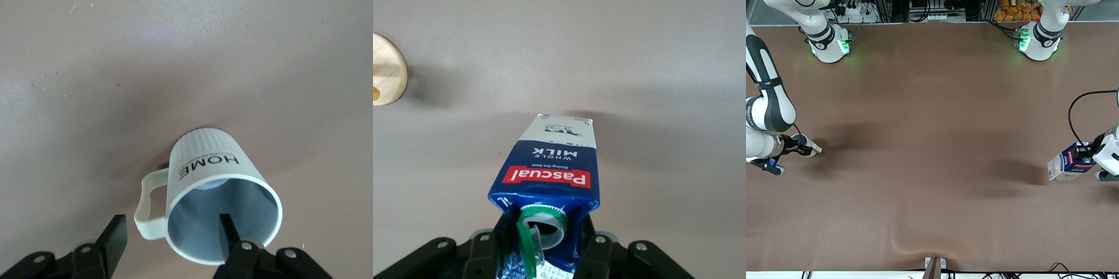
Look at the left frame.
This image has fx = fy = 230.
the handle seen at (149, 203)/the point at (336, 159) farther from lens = the point at (336, 159)
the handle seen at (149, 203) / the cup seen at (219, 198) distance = 2.8 inches
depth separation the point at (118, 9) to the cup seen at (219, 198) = 1.8 inches
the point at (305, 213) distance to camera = 11.3 inches
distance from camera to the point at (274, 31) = 7.9 inches
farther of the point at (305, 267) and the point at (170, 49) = the point at (170, 49)
